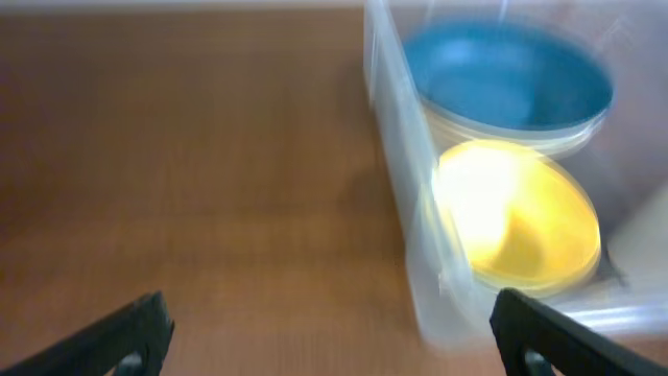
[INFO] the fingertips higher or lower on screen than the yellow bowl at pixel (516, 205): lower
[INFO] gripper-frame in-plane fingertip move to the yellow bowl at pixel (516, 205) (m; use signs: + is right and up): [0.161, -0.072]
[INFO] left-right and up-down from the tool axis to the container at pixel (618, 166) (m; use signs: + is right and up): [0.308, -0.066]
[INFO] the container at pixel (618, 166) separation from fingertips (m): 0.414
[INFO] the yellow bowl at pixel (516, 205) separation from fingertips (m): 0.260
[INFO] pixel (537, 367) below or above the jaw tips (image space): below
